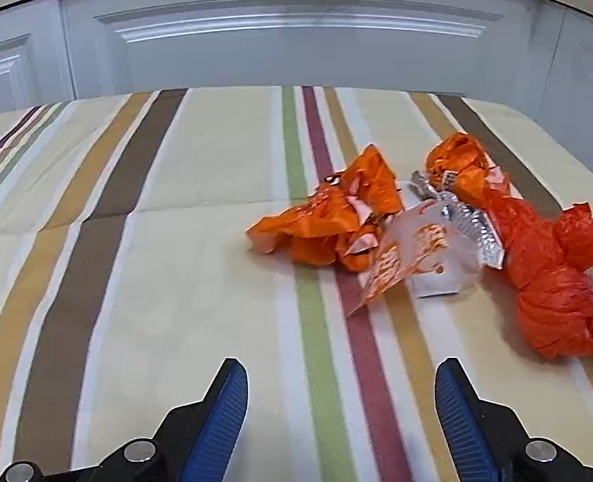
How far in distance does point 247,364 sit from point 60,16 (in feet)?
1.944

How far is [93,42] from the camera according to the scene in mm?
540

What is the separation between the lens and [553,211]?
0.842 feet

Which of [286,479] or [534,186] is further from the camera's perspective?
[534,186]

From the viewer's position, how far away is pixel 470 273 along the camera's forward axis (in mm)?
197

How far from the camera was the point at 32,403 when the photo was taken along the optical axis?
14.9cm

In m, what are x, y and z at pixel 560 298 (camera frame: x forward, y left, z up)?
(0.151, -0.108, -0.023)

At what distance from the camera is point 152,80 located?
60.0 centimetres

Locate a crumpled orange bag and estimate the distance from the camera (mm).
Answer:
[557,287], 154 mm

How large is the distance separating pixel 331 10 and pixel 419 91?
220mm

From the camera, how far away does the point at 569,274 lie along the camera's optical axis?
0.507 feet

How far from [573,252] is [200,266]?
0.585ft

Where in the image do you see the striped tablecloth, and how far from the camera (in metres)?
[132, 300], 0.195 metres

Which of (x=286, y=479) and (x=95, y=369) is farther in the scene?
(x=95, y=369)

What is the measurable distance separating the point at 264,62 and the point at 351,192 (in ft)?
1.613

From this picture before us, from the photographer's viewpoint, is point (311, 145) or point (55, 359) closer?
point (55, 359)

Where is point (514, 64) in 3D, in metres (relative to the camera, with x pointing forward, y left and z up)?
(0.691, -0.405, 0.346)

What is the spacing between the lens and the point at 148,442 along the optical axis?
77 millimetres

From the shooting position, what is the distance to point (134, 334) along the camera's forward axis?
7.07 inches
